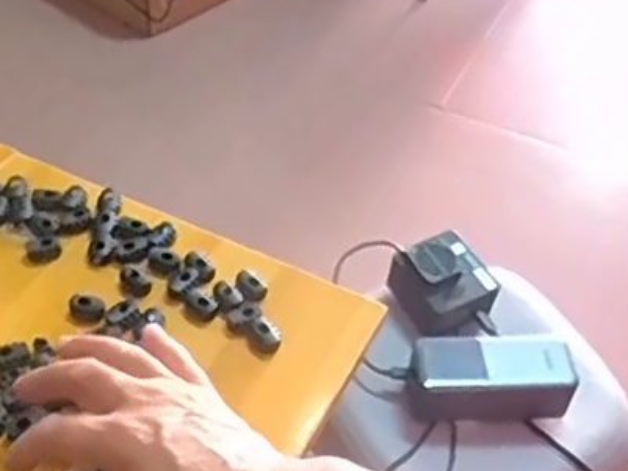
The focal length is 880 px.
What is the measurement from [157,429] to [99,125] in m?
1.162

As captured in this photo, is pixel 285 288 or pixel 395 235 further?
pixel 395 235

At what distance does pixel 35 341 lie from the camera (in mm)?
518

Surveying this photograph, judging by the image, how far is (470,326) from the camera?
0.802 meters

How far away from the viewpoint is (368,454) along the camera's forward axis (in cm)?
72.6

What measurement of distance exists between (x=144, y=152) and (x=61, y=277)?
37.64 inches

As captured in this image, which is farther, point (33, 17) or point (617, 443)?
point (33, 17)

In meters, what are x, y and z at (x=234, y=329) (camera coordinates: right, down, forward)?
(-0.049, 0.057, 0.536)

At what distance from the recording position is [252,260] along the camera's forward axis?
578mm

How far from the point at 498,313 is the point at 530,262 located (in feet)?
1.926

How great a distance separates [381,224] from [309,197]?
0.431ft

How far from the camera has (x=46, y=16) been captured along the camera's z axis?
1.557 metres

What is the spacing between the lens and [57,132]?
1.481 m

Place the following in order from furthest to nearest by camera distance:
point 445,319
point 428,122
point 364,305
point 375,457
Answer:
point 428,122 > point 445,319 > point 375,457 > point 364,305

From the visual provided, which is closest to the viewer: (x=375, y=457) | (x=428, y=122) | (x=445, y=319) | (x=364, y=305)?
(x=364, y=305)

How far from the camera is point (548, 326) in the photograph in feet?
2.747

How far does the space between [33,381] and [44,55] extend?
45.72 inches

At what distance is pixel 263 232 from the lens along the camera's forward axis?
59.96 inches

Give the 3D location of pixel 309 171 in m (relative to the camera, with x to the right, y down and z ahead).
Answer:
(-0.008, -0.108, 1.496)

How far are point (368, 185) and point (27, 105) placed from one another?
587 millimetres

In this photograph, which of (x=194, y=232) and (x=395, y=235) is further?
(x=395, y=235)

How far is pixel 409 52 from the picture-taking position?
1.882 m

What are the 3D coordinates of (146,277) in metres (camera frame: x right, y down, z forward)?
(-0.107, 0.027, 0.561)
